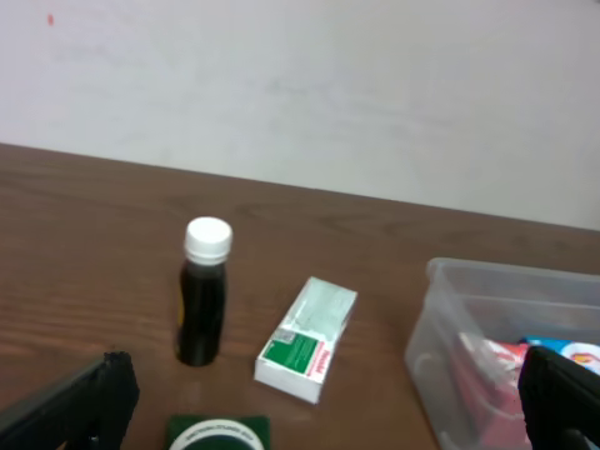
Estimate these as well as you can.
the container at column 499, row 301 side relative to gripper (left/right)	Right
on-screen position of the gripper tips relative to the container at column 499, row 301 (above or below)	Below
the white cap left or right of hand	Left
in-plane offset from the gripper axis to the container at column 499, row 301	6.7in right, 6.3in down
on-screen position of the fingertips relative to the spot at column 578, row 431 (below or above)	Above
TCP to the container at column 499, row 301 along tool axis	9.4in
